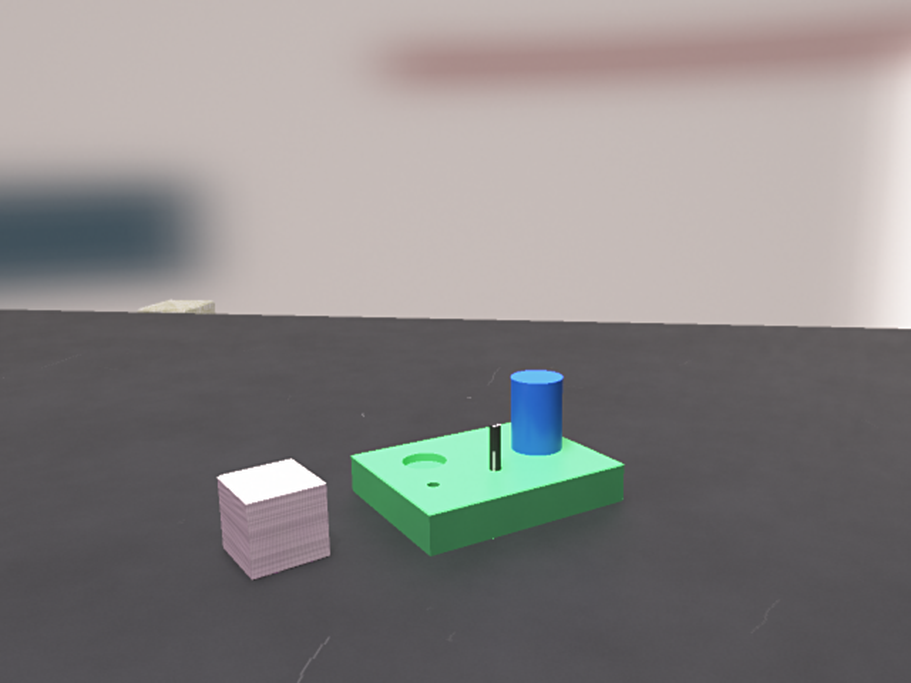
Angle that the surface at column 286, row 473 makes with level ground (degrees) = 0°
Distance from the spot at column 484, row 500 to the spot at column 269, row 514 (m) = 0.079 meters
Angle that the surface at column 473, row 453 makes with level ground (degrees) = 0°
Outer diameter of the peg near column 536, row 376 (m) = 0.023 meters
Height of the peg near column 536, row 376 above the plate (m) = 0.033 meters
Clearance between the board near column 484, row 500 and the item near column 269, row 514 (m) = 0.032 meters
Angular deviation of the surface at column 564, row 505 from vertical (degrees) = 0°
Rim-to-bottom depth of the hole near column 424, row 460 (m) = 0.004 meters
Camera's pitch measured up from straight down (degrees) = 78°
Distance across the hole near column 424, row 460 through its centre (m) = 0.019 meters
